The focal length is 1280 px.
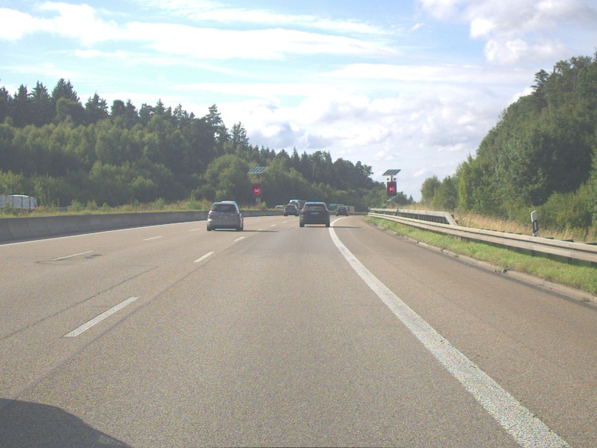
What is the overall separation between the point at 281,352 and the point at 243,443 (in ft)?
15.4

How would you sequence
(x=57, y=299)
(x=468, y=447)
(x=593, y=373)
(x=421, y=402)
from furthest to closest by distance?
(x=57, y=299), (x=593, y=373), (x=421, y=402), (x=468, y=447)

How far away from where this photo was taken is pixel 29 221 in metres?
49.8

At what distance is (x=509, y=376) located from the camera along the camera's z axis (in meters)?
11.1

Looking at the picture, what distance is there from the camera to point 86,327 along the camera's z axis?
14.9 meters

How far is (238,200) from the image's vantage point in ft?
216

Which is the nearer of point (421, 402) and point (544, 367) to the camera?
point (421, 402)

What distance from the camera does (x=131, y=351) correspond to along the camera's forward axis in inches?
497

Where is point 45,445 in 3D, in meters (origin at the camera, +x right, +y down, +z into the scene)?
(-1.55, 1.34, 7.83)

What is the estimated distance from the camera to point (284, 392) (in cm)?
1003

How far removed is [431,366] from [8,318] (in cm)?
635

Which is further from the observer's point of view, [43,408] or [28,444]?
[43,408]

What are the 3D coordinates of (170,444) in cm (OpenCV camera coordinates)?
(-79, 135, 791)

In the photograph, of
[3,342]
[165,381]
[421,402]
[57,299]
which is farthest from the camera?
[57,299]

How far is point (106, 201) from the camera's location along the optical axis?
7669 centimetres

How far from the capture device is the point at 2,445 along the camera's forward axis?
7774 millimetres

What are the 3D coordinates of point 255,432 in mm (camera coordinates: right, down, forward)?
(-280, 1351, 8363)

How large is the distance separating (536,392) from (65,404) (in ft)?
12.0

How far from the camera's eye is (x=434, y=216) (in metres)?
60.0

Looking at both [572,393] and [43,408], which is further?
[572,393]

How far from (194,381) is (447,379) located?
2146mm

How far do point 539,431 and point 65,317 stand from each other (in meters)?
8.79

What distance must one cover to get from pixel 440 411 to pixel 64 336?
5.90 metres
